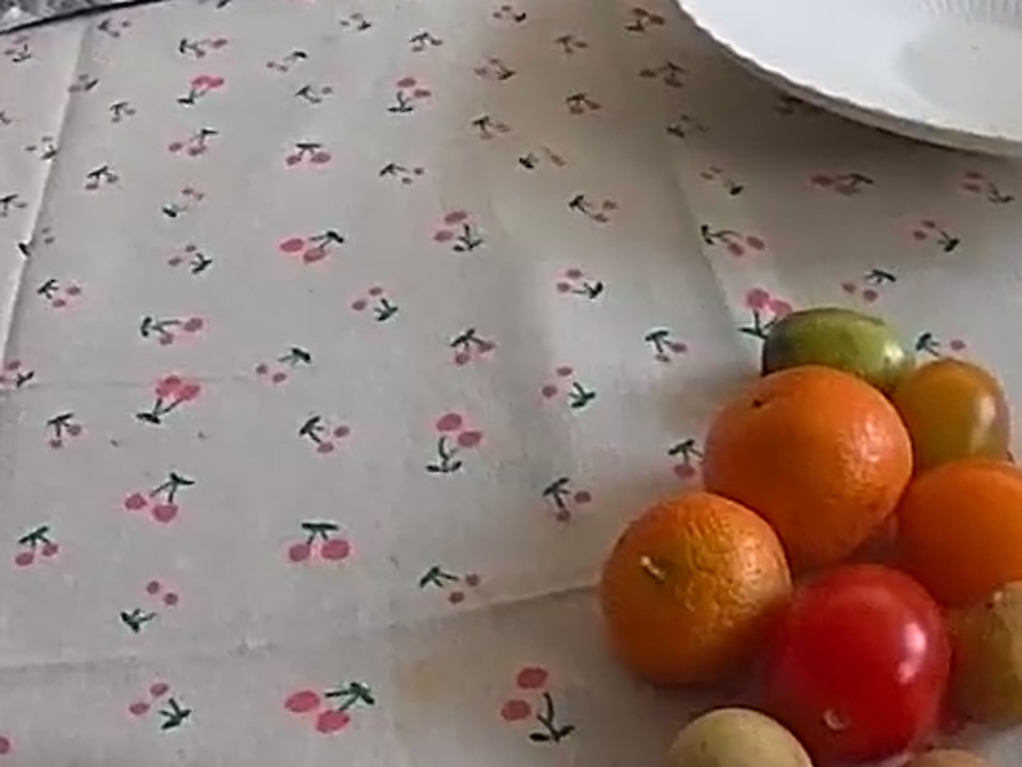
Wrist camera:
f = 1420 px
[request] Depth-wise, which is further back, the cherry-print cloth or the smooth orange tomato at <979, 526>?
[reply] The cherry-print cloth.
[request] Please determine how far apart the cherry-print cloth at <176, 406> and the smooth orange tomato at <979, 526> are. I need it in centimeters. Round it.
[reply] 20 centimeters.
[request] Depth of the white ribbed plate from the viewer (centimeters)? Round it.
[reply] 47 centimeters.
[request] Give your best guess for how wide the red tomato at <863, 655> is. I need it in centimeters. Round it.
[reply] 3 centimeters.
